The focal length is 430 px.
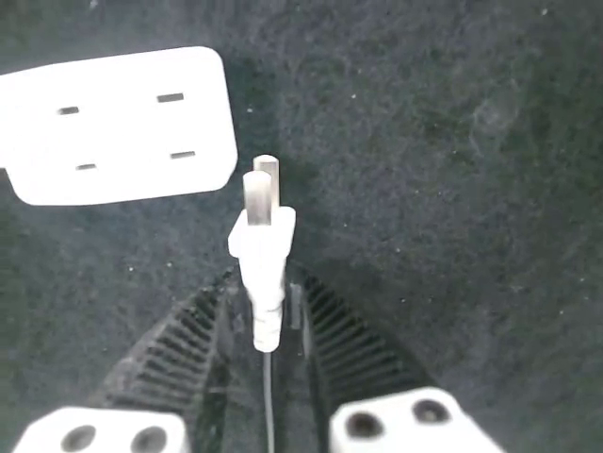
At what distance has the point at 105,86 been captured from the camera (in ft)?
0.290

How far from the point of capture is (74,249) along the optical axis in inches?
4.81

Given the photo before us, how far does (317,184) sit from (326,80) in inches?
1.05

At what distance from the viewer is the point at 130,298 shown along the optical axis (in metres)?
0.128

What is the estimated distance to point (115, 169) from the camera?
0.311 ft

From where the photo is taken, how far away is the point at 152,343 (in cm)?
9.4

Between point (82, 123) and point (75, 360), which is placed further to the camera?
point (75, 360)

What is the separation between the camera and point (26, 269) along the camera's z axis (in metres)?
0.124

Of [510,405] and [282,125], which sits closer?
[282,125]

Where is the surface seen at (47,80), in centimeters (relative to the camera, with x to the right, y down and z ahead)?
(-5.1, -2.9, 8.9)

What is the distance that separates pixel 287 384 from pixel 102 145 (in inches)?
3.67

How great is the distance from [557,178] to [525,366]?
0.208 feet

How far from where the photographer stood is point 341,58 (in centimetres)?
10.5

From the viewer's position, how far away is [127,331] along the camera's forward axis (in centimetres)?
13.2

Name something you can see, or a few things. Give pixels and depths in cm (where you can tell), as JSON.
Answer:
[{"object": "white two-prong plug", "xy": [262, 241]}, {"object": "white outlet block", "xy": [119, 123], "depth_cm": 9.1}]

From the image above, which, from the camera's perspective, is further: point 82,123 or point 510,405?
point 510,405

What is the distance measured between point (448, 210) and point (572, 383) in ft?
0.261

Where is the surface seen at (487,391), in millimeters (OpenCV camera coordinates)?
(64, 57, 143)
